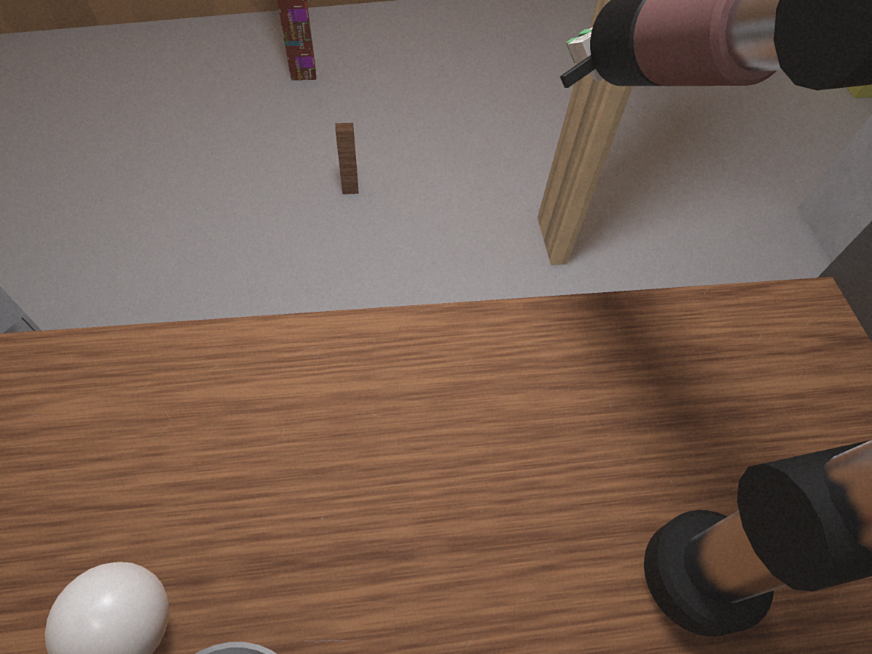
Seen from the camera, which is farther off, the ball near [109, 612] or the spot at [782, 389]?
the spot at [782, 389]
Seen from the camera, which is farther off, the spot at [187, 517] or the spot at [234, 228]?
the spot at [234, 228]
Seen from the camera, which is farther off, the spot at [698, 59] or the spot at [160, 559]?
the spot at [160, 559]
